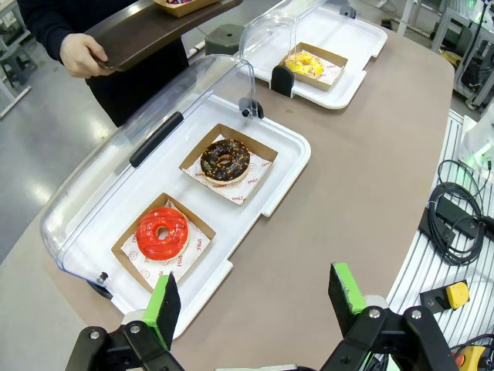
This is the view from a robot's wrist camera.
If the cardboard tray at <164, 197> were pushed sideways toward the image's nearest edge, would it go left or right?
Answer: left
Plotting raw top-origin pixel (x, y) centers on a standard y-up chart, which point sits nearer the chart's bottom, the red-iced donut at <157, 249> or the chocolate donut at <221, 171>?
Answer: the chocolate donut
